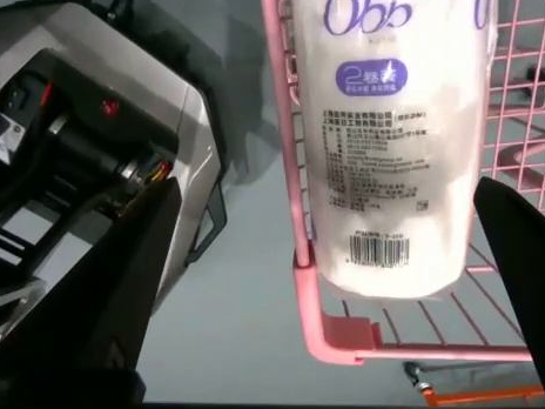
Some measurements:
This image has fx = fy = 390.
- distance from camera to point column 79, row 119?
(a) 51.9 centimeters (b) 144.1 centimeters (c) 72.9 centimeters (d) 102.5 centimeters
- (c) 72.9 centimeters
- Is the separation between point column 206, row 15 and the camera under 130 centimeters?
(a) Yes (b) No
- (a) Yes
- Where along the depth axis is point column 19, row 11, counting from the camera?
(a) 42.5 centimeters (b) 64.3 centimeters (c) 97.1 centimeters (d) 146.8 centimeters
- (b) 64.3 centimeters
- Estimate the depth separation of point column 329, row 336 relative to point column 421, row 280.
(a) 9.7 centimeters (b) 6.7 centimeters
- (b) 6.7 centimeters
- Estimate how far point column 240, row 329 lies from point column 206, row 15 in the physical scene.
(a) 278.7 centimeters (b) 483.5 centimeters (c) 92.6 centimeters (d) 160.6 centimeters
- (c) 92.6 centimeters
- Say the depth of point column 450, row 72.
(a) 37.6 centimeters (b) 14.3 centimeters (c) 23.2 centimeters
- (b) 14.3 centimeters
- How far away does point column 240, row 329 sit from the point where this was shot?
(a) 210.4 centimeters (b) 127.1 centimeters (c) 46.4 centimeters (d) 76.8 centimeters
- (b) 127.1 centimeters
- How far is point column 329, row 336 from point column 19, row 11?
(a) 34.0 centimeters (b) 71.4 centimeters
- (b) 71.4 centimeters
